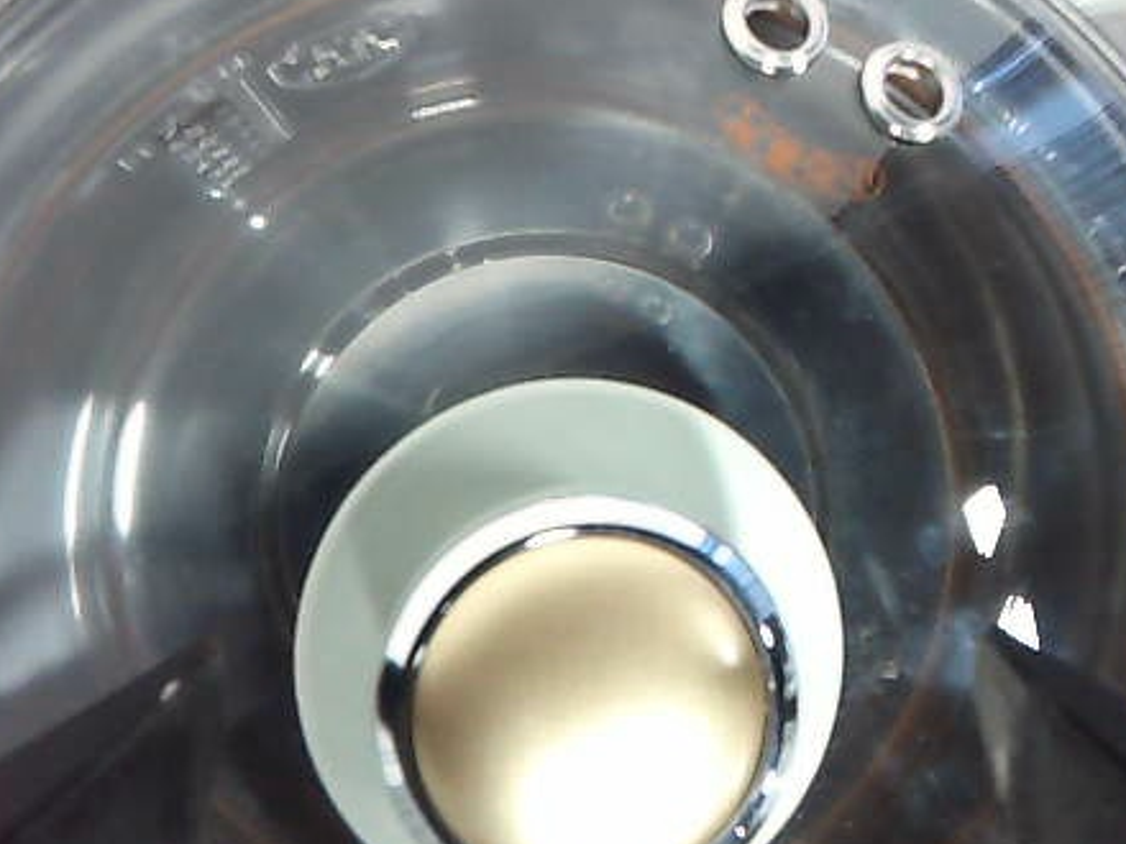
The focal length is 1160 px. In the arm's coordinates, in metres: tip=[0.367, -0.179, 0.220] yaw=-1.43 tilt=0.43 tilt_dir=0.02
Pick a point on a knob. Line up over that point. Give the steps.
Knob: at (589, 709)
Going straight down, the gripper lands at: (614, 668)
Offset right in the image ≈ -0.004 m
Offset up in the image ≈ -0.004 m
Image right, in the arm's axes = (cos(yaw), sin(yaw)) = (cos(-1.43), sin(-1.43)) = (0.140, -0.990)
Image up, in the arm's axes = (-sin(yaw), cos(yaw)) = (0.990, 0.140)
Move = offset right × image right + offset up × image up = -0.004 × (0.140, -0.990) + (-0.004) × (0.990, 0.140) = (-0.005, 0.003) m
New position = tip + move = (0.367, -0.179) + (-0.005, 0.003) = (0.362, -0.176) m
Distance to move = √((-0.005)² + 0.003²) = 0.006 m
Lined up to begin with (within 0.02 m)? 0.006 < 0.02, so yes
